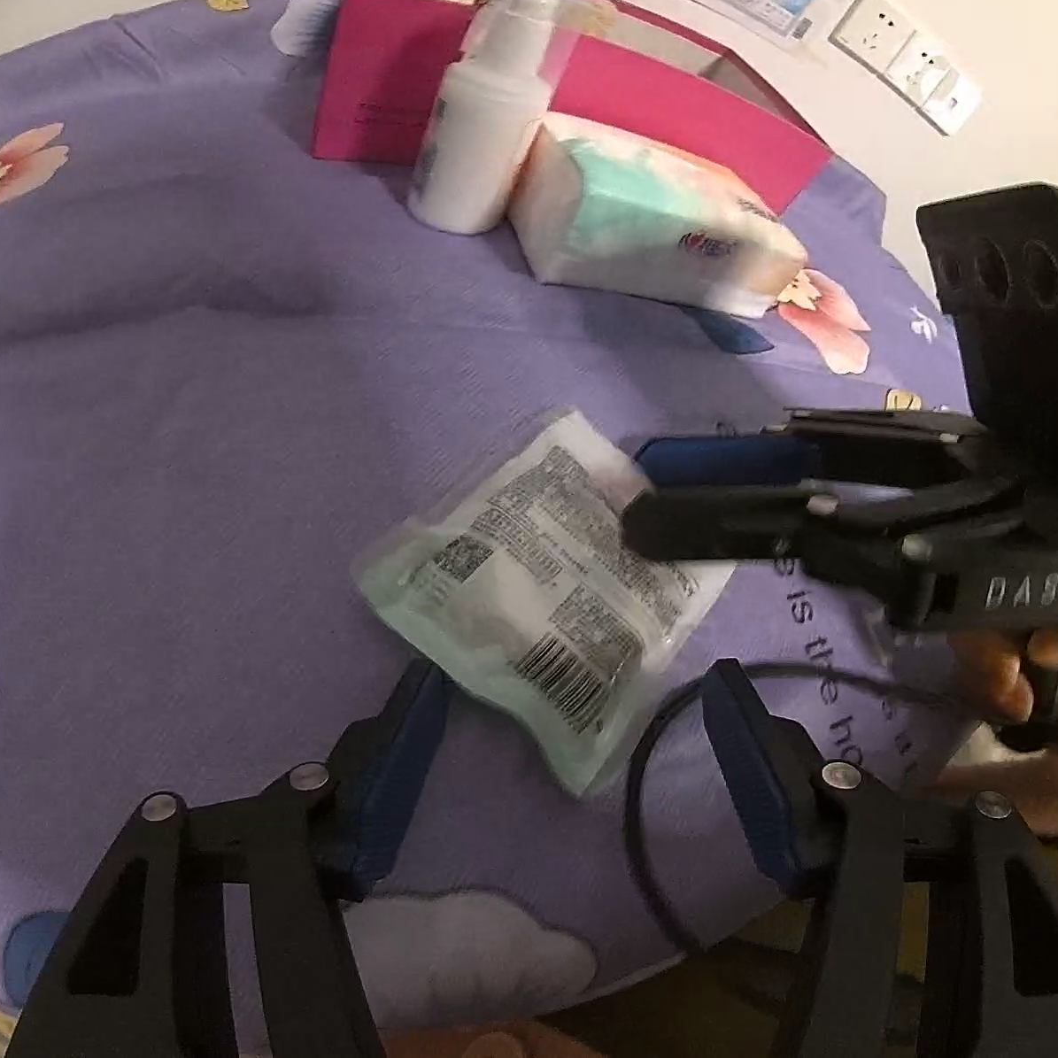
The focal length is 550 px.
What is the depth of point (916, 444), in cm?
13.8
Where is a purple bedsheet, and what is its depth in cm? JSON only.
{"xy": [133, 457], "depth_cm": 11.0}
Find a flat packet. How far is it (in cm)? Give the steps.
Position in the image: (540, 590)
Opposite edges: (460, 497), (663, 684)
Apparent size = sqrt((663 - 460)^2 + (684 - 497)^2) = 276 px
True size: about 7.4 cm
Depth = focal length * true size / apparent size = 550 * 7.4 / 276 = 14.7 cm
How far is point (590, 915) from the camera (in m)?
0.105
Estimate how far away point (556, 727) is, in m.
0.124
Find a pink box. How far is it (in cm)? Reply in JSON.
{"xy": [664, 111], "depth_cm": 21.2}
